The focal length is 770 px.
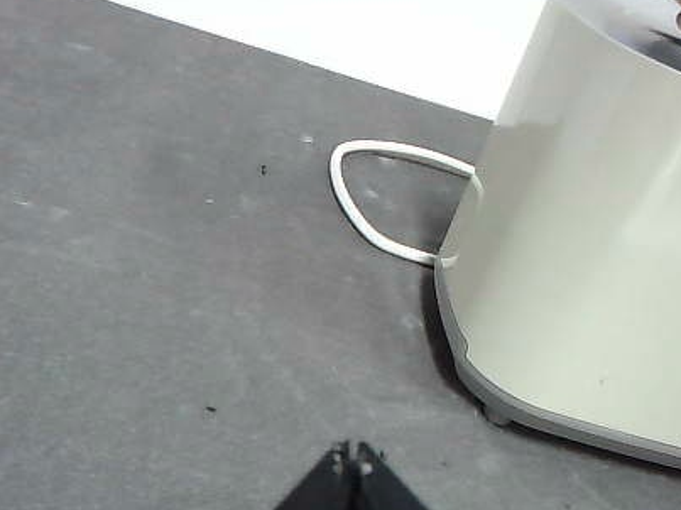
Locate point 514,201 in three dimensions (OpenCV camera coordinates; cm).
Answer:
(7.6, -2.3, 33.6)

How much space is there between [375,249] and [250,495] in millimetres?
224

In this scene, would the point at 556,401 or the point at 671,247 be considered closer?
the point at 671,247

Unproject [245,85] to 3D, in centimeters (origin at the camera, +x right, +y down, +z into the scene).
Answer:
(-8.0, -14.3, 66.5)

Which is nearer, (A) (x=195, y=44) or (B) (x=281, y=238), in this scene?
(B) (x=281, y=238)

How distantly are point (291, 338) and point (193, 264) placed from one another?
71 millimetres

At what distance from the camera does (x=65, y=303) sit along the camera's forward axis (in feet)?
1.12

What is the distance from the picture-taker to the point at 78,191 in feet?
1.40

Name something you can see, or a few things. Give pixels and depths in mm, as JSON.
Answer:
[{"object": "toaster", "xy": [676, 281], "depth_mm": 299}]

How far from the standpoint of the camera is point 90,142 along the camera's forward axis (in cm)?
48.2

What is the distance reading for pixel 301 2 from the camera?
2.480 ft

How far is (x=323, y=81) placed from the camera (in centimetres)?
73.7

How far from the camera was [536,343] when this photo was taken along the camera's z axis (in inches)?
12.82

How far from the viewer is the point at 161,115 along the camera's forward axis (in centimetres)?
55.2

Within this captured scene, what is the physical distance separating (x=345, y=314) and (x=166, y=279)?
3.65 inches

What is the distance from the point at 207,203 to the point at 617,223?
9.85 inches

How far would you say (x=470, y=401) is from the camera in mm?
366

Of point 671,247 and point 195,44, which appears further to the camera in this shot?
point 195,44
